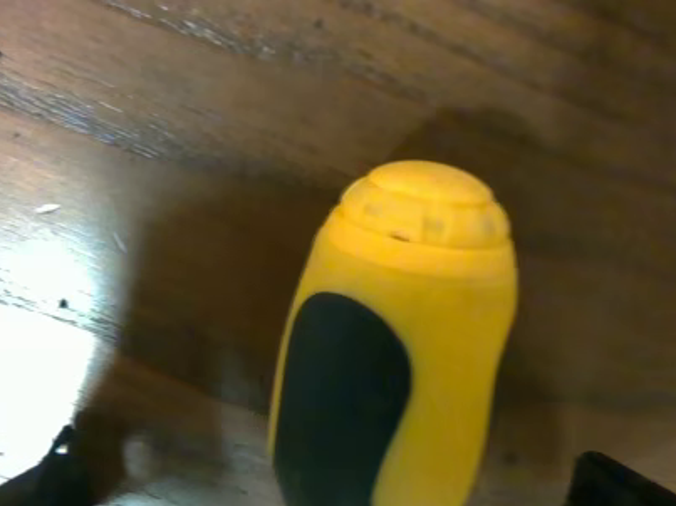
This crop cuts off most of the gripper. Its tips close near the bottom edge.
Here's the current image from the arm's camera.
The distance from the camera to the screwdriver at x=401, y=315 comes out to sixty millimetres.
On the wrist cam picture, the screwdriver is away from where the fingers aim, vertically, by forty-five millimetres up.
The side-to-side move that centers the gripper on the screwdriver is nine millimetres to the right.
